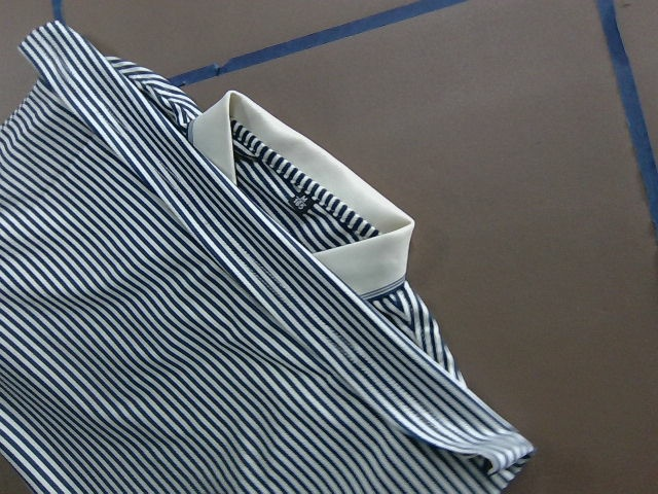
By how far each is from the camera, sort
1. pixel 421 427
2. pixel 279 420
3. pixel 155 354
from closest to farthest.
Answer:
1. pixel 421 427
2. pixel 279 420
3. pixel 155 354

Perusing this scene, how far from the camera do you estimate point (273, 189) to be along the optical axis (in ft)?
1.074

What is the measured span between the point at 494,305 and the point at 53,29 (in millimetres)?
390

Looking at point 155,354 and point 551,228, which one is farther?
point 155,354

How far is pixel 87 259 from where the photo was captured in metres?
0.349

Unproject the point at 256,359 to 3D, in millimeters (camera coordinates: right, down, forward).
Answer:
(-49, 76, 316)

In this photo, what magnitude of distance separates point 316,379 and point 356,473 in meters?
0.062

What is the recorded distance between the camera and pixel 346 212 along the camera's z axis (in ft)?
1.033

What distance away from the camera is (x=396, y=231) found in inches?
12.04

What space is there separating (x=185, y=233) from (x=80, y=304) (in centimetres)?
10.0

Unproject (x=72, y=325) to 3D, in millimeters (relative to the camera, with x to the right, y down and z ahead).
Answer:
(-191, 59, 352)

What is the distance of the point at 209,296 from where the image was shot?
12.77 inches

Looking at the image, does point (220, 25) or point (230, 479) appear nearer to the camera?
point (230, 479)

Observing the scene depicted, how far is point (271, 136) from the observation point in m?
0.329

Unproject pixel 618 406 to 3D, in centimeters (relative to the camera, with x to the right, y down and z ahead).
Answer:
(17.4, 9.7, 28.6)

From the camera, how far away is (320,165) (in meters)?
0.322

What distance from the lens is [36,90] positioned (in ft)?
1.208

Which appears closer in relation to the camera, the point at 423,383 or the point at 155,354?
the point at 423,383

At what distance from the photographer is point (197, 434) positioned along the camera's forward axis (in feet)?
1.066

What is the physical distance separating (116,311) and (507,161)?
291 mm

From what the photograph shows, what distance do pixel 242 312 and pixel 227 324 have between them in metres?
0.014

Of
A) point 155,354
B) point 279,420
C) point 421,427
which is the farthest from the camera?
point 155,354

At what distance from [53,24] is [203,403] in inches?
12.45
